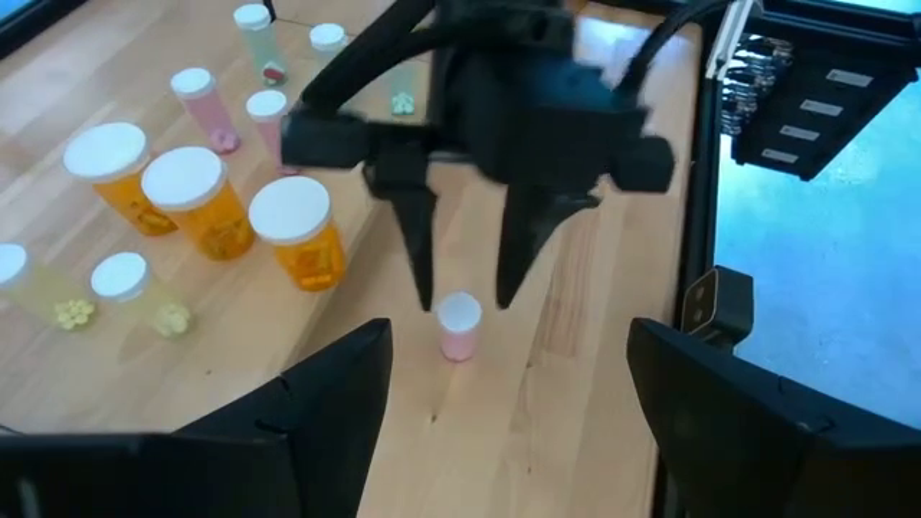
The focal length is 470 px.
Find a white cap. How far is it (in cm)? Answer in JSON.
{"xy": [107, 151], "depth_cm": 28.3}
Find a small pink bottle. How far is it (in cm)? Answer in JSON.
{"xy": [458, 311], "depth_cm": 28.5}
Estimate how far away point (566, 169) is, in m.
0.164
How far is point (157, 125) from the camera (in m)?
0.449
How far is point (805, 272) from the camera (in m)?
1.311
